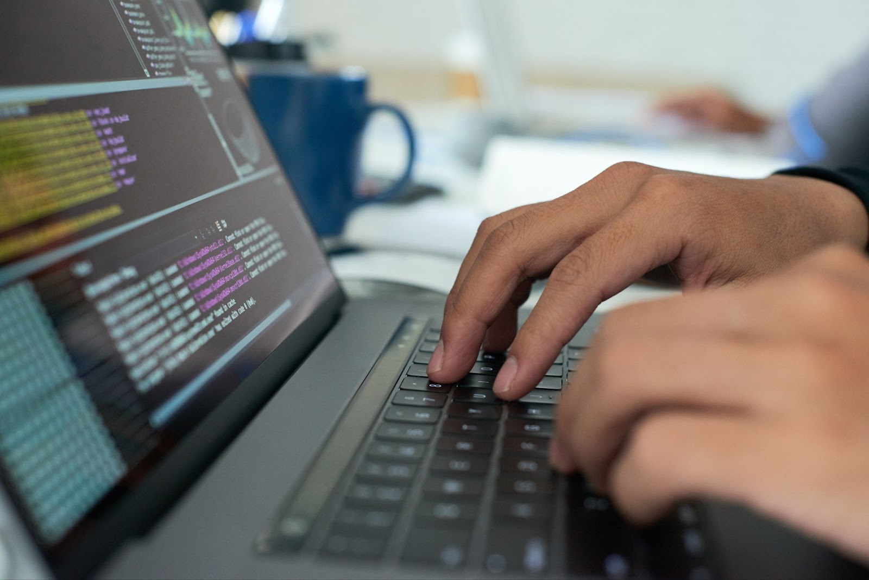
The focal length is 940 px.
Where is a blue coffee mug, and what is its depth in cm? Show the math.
Pixel: (322, 138)
Edge pixels: (289, 72), (357, 206)
Span in pixels = √((357 − 289)² + (206 − 72)²) = 150 px
Physical span ≈ 9.5 cm
Distance from the camera = focal length × physical span ÷ span in pixels = 940 × 9.5 ÷ 150 = 59.5 cm
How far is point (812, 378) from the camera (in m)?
0.290
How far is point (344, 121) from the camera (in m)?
0.598
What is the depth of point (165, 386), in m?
0.339
